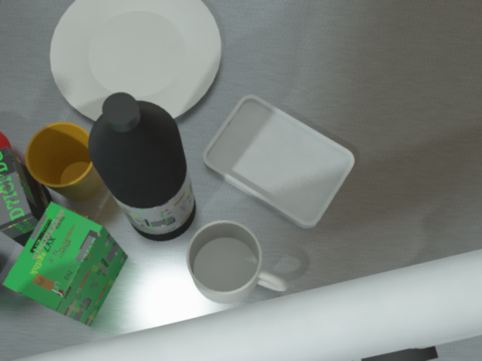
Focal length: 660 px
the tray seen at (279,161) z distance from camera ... 86.4 cm
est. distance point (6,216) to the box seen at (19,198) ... 2.2 cm
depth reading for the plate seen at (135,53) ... 91.2 cm
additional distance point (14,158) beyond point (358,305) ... 28.2 cm
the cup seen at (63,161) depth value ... 84.5 cm
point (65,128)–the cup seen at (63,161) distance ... 7.6 cm
